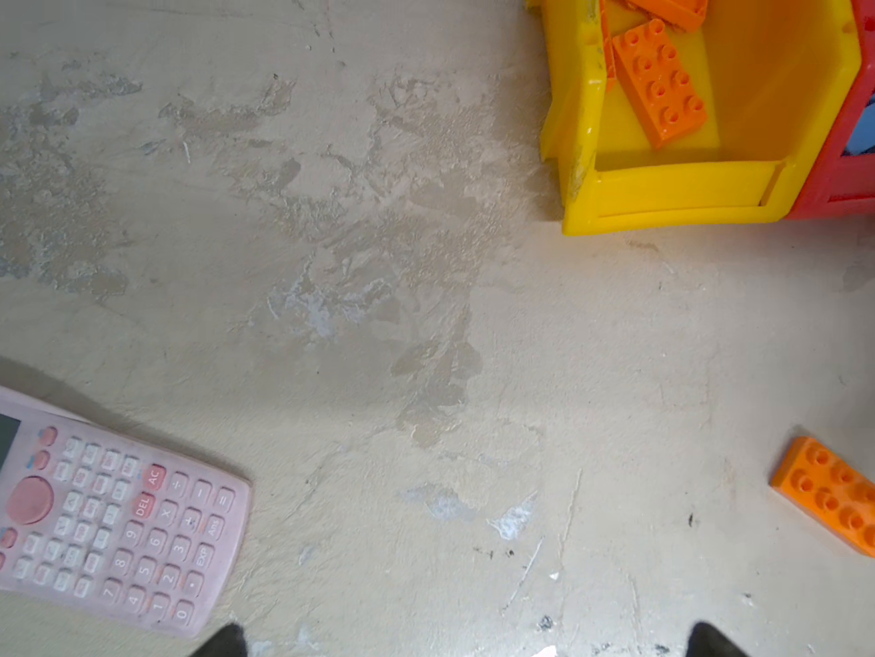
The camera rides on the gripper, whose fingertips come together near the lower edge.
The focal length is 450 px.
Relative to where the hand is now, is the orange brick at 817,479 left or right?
right
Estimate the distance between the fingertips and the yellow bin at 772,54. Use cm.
28.8
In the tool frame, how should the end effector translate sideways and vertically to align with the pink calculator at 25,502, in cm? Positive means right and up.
-20.1, -5.1
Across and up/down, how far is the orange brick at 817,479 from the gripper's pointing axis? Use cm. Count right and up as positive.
19.3, -6.4
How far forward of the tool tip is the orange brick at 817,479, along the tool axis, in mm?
132
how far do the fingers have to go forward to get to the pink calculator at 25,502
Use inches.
4.1
